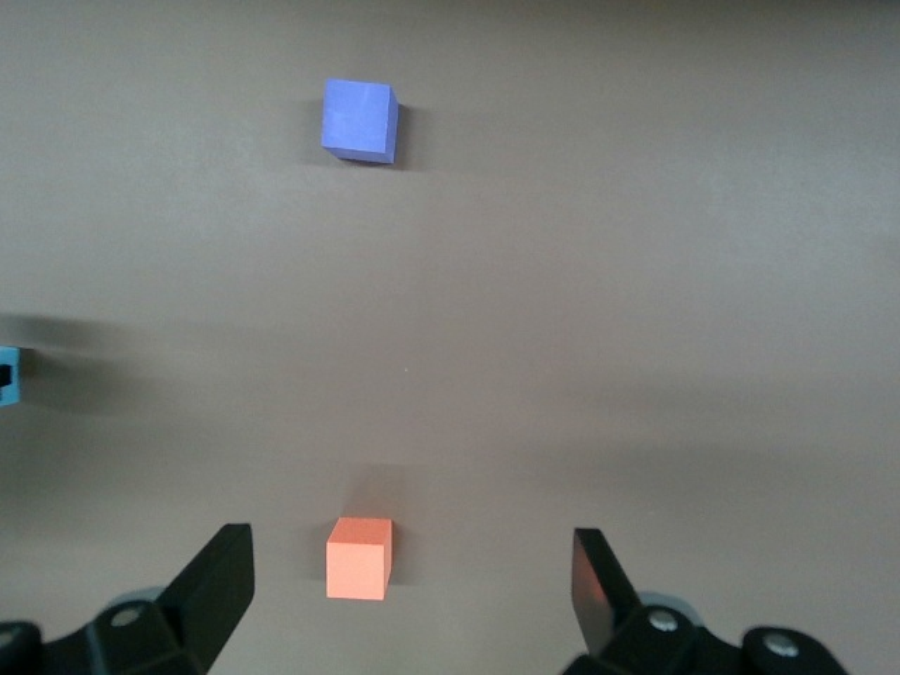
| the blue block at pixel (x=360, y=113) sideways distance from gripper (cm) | left 7.1 |
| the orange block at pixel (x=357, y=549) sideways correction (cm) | left 8.6 |
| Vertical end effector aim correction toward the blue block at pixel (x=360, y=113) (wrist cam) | up |
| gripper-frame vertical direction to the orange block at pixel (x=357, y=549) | down |
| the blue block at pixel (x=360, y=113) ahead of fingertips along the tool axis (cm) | 36.1 |
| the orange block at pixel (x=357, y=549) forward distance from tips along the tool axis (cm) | 38.3 |
